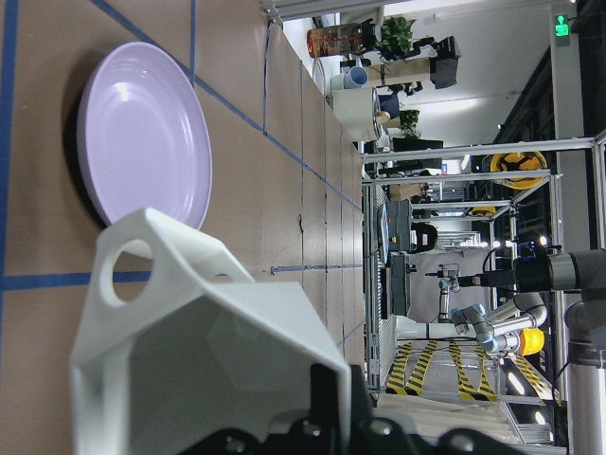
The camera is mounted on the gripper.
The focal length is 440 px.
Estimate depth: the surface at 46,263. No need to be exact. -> Approx. 32 centimeters
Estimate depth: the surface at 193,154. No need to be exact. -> Approx. 50 centimeters
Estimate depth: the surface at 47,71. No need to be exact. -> Approx. 32 centimeters
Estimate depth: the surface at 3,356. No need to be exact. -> Approx. 28 centimeters
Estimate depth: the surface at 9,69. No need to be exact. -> Approx. 29 centimeters
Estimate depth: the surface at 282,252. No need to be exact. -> Approx. 84 centimeters
